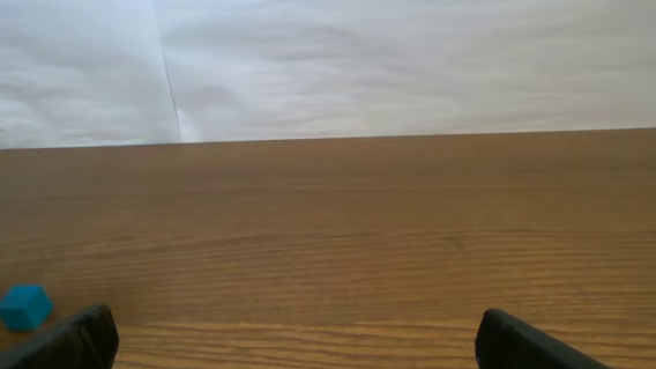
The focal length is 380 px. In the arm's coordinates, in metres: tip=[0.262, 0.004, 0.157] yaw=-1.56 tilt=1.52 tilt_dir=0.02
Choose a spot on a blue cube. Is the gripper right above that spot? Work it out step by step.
Blue cube: at (24, 307)
Going straight down, the gripper lands: below the picture
Gap right in the picture ~ -0.233 m
Gap up in the picture ~ 0.151 m
Picture right, in the arm's axes = (cos(yaw), sin(yaw)) = (cos(-1.56), sin(-1.56)) = (0.011, -1.000)
Picture up, in the arm's axes = (-sin(yaw), cos(yaw)) = (1.000, 0.011)
Move = gap right * picture right + gap up * picture up = -0.233 * (0.011, -1.000) + 0.151 * (1.000, 0.011) = (0.148, 0.235) m
Goal = tip + move = (0.262, 0.004) + (0.148, 0.235) = (0.410, 0.239) m
Length of the move = sqrt(0.148**2 + 0.235**2) = 0.278 m
Lined up (within 0.02 m)? 0.278 >= 0.02, so no
